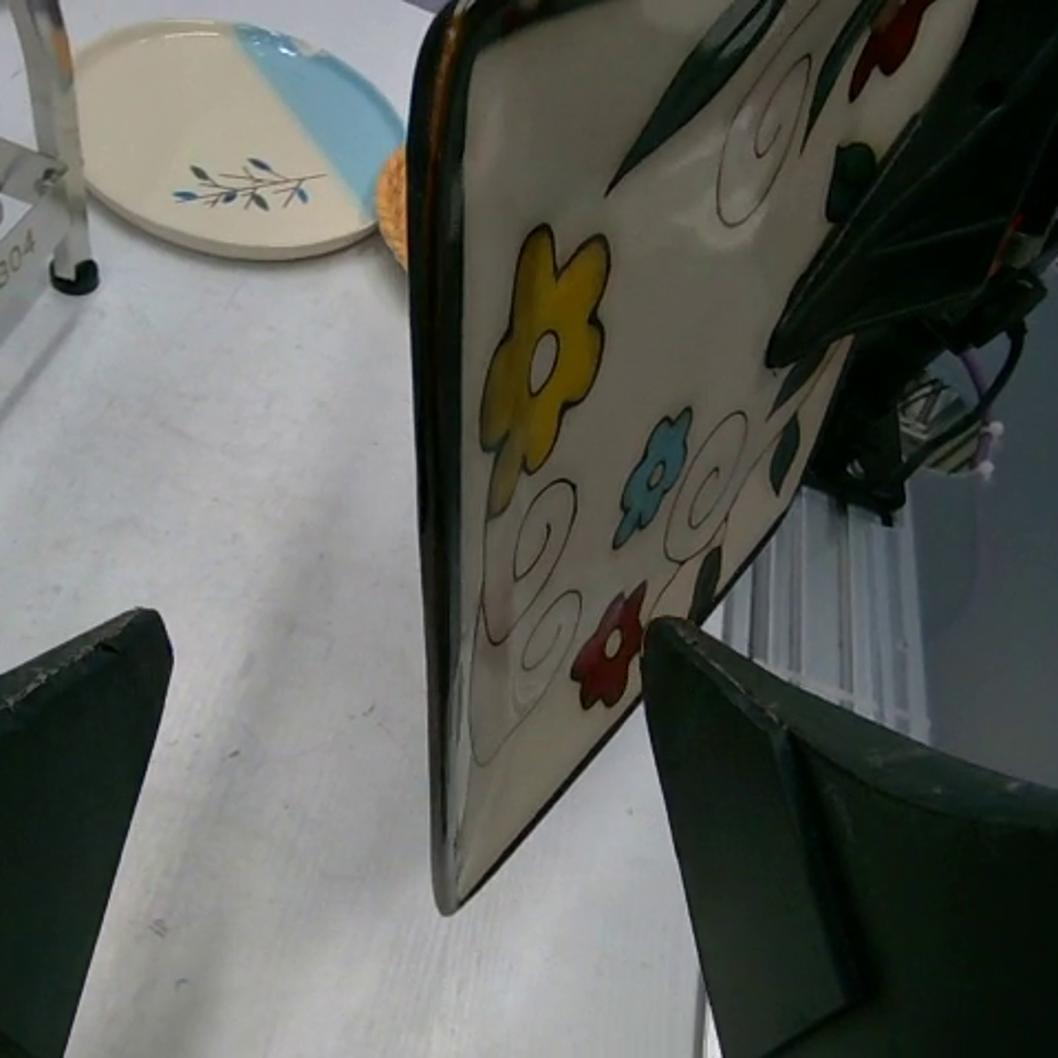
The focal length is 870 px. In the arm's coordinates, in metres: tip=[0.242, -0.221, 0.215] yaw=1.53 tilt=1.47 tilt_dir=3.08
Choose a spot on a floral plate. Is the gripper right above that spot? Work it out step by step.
Floral plate: at (671, 199)
Where the gripper would land: (399, 634)
Gap right in the image ≈ 0.034 m
Gap up in the image ≈ 0.062 m
Image right, in the arm's axes = (cos(yaw), sin(yaw)) = (cos(1.53), sin(1.53)) = (0.041, 0.999)
Image up, in the arm's axes = (-sin(yaw), cos(yaw)) = (-0.999, 0.041)
Move = gap right · image right + gap up · image up = 0.034 · (0.041, 0.999) + 0.062 · (-0.999, 0.041) = (-0.061, 0.037) m
Goal = tip + move = (0.242, -0.221) + (-0.061, 0.037) = (0.181, -0.184) m
Distance to move = √((-0.061)² + 0.037²) = 0.071 m
Lined up (within 0.02 m)? 0.071 ≥ 0.02, so no
